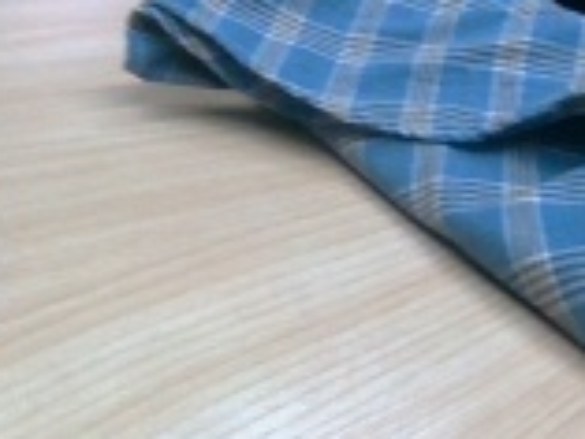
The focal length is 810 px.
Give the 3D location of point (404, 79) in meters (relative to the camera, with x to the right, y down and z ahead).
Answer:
(0.046, -0.057, 0.328)

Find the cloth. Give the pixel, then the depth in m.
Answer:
(471, 91), 0.318 m

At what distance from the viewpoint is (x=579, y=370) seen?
0.735 ft

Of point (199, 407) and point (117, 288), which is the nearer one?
point (199, 407)

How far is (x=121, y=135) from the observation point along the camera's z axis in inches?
12.77

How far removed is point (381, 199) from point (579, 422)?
118 millimetres

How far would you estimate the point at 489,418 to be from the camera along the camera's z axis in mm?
203

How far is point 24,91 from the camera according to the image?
35.5 centimetres

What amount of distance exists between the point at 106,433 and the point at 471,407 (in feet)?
0.291

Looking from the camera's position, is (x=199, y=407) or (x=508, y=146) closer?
(x=199, y=407)

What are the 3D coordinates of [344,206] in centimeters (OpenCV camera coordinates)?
(1.9, -0.5, 29.3)

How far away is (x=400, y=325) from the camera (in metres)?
0.233

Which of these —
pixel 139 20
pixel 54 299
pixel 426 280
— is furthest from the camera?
pixel 139 20

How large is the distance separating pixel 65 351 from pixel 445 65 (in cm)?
19.7

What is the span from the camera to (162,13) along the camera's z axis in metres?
0.332

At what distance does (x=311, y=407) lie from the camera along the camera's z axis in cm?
19.9

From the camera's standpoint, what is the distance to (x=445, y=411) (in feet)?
0.670

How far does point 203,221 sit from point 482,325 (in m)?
0.096
